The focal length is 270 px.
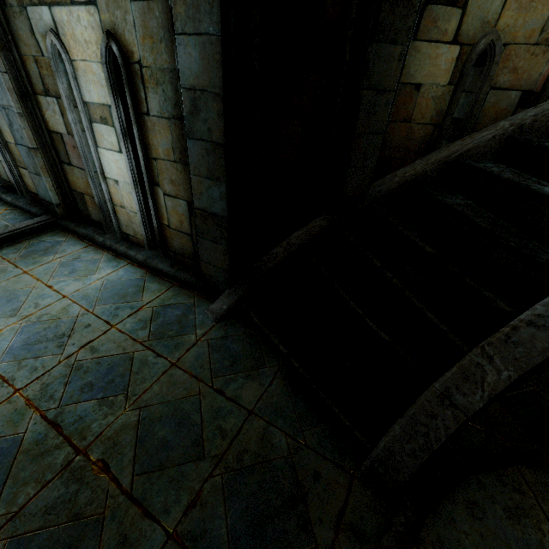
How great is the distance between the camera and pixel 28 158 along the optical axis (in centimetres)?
434

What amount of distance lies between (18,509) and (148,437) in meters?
0.83

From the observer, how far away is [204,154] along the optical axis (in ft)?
8.65

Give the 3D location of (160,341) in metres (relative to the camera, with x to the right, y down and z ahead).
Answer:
(-1.25, 0.74, 3.02)

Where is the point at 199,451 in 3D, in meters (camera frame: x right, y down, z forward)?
(-0.59, 1.40, 2.17)

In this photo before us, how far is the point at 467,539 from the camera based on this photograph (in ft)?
6.07

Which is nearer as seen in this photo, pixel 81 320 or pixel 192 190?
pixel 192 190

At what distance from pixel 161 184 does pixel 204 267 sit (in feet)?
3.80

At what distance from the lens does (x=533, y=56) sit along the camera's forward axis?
295cm

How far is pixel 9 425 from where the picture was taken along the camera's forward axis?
223cm

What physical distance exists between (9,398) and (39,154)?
371 centimetres

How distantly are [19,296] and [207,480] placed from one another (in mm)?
3295

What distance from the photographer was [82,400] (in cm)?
244

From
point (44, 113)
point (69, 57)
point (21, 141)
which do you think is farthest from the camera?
point (21, 141)

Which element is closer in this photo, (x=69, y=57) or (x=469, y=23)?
(x=469, y=23)

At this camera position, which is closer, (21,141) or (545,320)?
(545,320)

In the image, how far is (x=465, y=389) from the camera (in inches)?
73.1

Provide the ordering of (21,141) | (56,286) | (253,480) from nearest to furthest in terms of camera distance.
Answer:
(253,480), (56,286), (21,141)

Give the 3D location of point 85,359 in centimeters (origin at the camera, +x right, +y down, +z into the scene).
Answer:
(-191, 86, 277)

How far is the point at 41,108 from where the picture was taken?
12.7 feet

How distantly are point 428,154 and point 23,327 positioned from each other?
513 cm

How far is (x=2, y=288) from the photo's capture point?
353cm

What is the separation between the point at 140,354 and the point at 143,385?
15.1 inches
